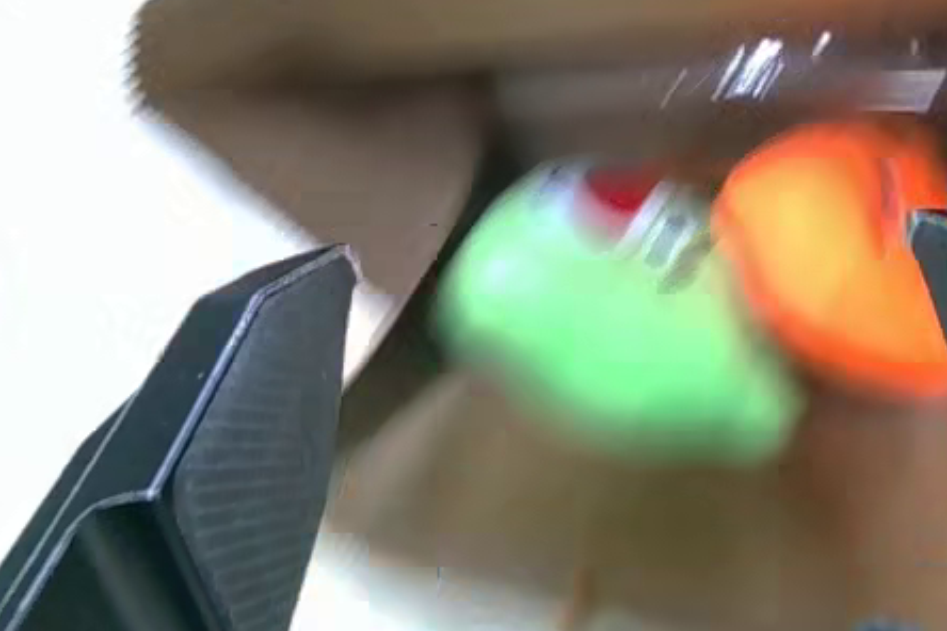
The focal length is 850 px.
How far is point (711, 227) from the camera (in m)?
0.211
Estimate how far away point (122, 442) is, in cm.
6.5
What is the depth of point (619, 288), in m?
0.203
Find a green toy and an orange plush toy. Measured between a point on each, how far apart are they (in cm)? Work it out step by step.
Green toy: pixel (585, 288), depth: about 20.4 cm
Orange plush toy: pixel (813, 207), depth: about 20.0 cm
Gap in the image plane: about 5.7 cm
Depth gap = 20.4 - 20.0 = 0.4 cm
Total distance = sqrt(gap in the image plane^2 + depth gap^2) = sqrt(5.7^2 + 0.4^2) = 5.7 cm
